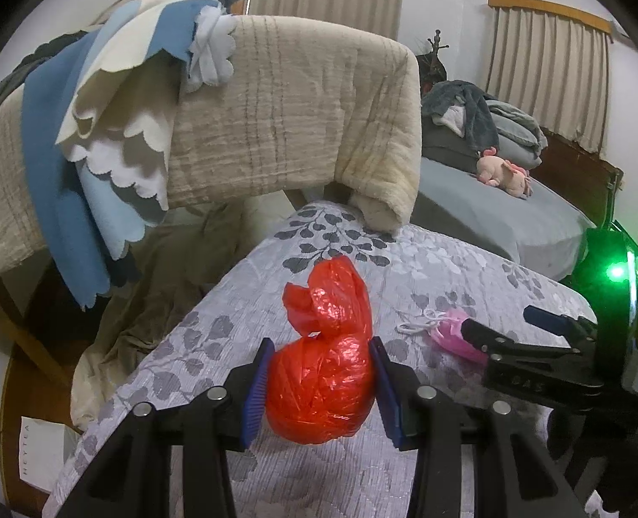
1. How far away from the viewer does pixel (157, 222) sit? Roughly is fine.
241 millimetres.
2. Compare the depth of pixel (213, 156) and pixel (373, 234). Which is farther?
Pixel (373, 234).
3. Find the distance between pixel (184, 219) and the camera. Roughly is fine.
1311 millimetres.
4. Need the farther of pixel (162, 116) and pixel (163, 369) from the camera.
Pixel (162, 116).
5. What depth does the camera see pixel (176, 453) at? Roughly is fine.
123 millimetres.
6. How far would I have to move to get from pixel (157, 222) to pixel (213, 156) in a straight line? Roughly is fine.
118 millimetres.
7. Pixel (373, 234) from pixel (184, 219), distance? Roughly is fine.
1279 millimetres.
